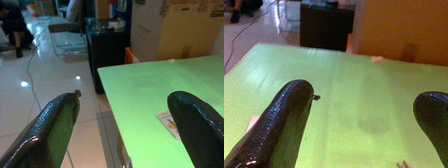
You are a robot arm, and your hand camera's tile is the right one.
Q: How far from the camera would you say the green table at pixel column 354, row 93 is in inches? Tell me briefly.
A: Maybe 16.7 inches.
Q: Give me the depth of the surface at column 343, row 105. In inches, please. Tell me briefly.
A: Close to 15.1 inches.
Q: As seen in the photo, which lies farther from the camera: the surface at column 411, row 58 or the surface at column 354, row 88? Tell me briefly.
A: I'd go with the surface at column 411, row 58.
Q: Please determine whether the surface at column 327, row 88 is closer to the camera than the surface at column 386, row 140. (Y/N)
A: N
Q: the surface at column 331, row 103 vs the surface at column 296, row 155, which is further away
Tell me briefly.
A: The surface at column 331, row 103 is farther.
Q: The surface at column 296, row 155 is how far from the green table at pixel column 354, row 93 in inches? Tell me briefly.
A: That's roughly 13.5 inches.
